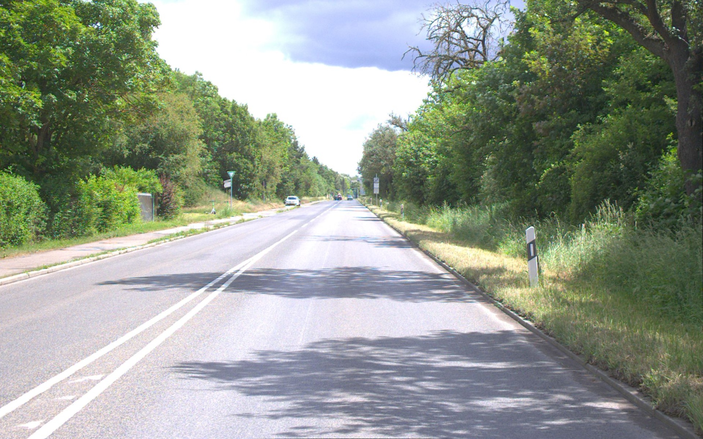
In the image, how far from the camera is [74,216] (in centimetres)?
4392

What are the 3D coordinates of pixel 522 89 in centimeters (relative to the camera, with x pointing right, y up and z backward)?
(533, 386, -3864)

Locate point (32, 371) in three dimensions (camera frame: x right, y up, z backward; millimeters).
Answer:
(-2837, -1391, -11223)

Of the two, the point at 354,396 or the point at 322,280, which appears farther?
the point at 322,280

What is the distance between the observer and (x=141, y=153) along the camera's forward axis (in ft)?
229

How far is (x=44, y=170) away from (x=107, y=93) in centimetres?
398

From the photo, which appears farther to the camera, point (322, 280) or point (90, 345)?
point (322, 280)

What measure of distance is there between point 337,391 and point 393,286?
11.5m

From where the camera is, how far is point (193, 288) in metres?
20.8

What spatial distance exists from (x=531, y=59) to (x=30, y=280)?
1913cm

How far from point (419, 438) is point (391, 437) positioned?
7.7 inches

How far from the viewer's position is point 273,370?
11172 mm

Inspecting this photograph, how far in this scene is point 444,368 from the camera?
11.4m

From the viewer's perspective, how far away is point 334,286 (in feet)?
69.4

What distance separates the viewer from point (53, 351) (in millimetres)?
12765

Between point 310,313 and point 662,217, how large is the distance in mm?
9326

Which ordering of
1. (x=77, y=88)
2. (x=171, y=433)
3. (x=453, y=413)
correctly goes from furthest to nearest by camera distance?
(x=77, y=88) → (x=453, y=413) → (x=171, y=433)

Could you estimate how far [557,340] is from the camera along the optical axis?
1318 centimetres

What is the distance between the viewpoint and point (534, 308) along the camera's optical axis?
50.7 feet

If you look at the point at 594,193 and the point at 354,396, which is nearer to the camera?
the point at 354,396

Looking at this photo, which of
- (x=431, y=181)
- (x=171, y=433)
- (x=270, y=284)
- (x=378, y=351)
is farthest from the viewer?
(x=431, y=181)

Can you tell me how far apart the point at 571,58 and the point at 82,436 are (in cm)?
2825

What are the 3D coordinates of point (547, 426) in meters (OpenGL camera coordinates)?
(1.34, -1.42, -8.48)
